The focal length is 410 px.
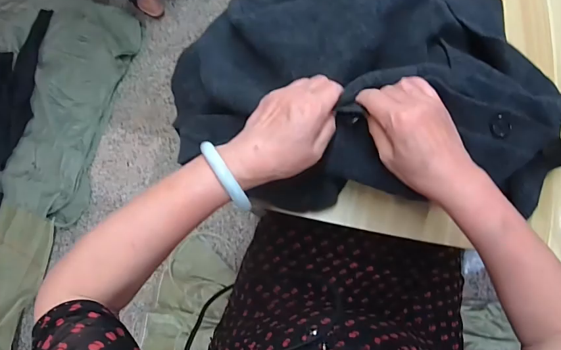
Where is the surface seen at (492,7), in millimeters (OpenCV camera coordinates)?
(284, -220, 455)

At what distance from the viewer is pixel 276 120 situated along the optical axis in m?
0.34

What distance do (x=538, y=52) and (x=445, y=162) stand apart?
0.33m

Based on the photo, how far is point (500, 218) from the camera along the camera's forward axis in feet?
0.99

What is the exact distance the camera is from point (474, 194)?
0.31 m

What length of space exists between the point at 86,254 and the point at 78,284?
25mm

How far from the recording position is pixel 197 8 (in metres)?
1.34

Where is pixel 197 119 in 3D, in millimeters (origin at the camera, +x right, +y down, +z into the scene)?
(-93, -61, 444)

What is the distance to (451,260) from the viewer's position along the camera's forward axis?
0.57 metres

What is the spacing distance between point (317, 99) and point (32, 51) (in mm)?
1500

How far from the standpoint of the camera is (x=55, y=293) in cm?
26.9

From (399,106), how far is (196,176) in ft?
0.57

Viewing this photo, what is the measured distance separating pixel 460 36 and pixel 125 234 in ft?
1.37

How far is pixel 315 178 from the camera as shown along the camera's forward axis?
411 mm

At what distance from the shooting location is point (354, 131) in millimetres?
381

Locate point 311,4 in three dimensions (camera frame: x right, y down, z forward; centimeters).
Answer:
(3.4, -18.3, 41.0)

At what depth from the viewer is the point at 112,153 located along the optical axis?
1252 mm
